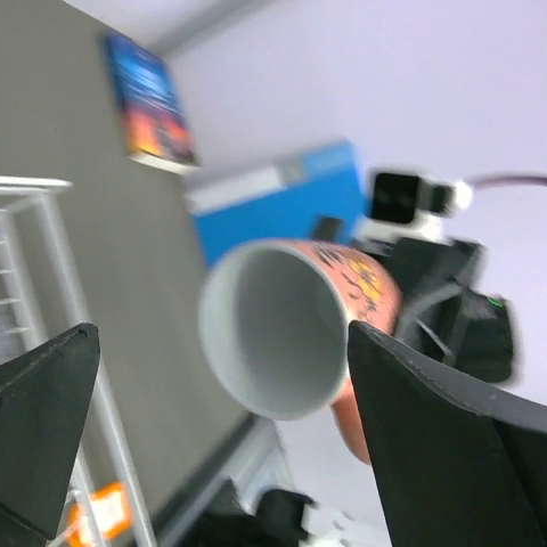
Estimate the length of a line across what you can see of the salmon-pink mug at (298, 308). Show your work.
Real size ≈ 8.3 cm
Endpoints: (276, 419), (312, 240)
Size in the image = √((312 - 276)² + (419 - 240)²) = 183 px
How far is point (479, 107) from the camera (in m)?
0.66
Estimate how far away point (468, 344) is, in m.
0.34
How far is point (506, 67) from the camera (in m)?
0.64
